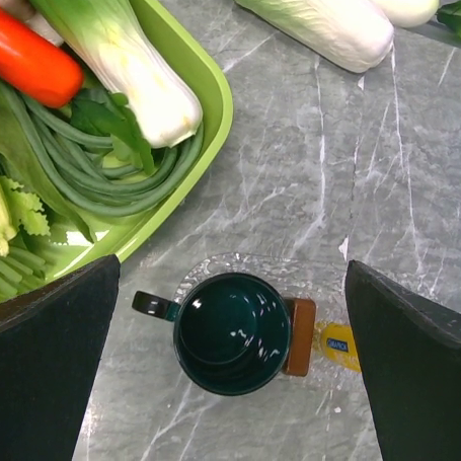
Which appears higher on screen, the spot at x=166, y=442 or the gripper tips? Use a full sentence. The gripper tips are higher in the picture.
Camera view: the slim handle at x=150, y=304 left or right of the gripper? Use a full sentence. For alignment with the slim handle at x=150, y=304, the direction of travel is left.
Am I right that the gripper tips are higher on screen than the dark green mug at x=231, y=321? Yes.
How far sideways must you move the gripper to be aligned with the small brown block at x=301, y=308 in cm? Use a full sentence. With respect to the gripper tips, the lateral displacement of the small brown block at x=301, y=308 is 4.8 cm to the right.
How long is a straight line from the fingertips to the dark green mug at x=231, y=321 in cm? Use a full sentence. Measured at the fingertips, my distance to the dark green mug at x=231, y=321 is 23.0 cm.
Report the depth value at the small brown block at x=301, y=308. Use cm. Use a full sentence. The small brown block at x=301, y=308 has a depth from the camera of 31.3 cm.
